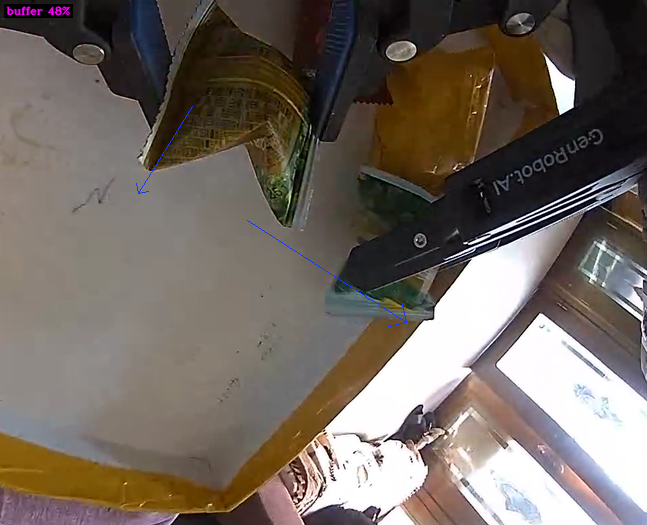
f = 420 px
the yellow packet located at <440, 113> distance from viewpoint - 17 cm
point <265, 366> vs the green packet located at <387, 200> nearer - the green packet located at <387, 200>
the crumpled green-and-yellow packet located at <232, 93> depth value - 10 cm
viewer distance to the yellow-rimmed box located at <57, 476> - 16 cm
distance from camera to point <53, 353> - 15 cm
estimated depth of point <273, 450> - 23 cm
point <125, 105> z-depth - 12 cm
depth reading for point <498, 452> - 253 cm
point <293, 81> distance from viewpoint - 10 cm
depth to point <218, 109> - 10 cm
